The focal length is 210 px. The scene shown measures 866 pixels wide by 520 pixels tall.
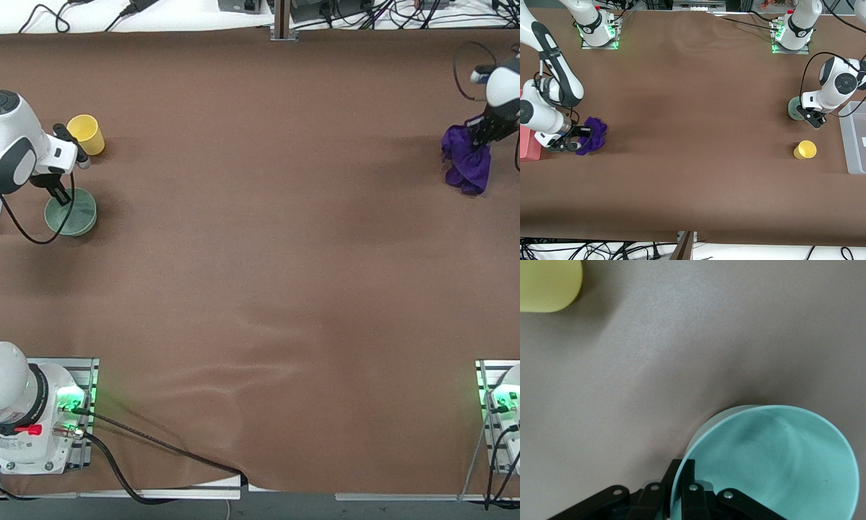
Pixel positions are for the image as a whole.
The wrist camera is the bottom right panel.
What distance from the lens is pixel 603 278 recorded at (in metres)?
0.148

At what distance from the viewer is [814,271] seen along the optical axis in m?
0.145

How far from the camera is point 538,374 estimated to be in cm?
16.3

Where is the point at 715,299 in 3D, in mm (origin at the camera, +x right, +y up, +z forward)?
(15, 66, 150)

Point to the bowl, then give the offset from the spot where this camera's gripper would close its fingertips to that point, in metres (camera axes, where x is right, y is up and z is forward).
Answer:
(774, 466), offset (0.075, 0.002, 0.006)

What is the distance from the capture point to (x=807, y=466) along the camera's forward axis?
152 millimetres

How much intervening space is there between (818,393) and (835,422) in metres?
0.029

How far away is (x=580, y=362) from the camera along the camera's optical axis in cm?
16.1

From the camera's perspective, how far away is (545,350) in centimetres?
15.9

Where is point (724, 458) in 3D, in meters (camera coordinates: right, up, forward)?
(0.024, -0.053, 0.169)

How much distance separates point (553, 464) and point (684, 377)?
0.450 ft

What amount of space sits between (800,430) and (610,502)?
129 millimetres

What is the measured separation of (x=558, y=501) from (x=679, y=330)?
0.185 m

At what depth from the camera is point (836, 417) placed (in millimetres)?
166

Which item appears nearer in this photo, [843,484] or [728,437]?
[843,484]

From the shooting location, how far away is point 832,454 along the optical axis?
5.18 inches

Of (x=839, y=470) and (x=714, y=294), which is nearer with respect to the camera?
(x=839, y=470)

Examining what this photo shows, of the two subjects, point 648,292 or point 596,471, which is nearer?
point 648,292
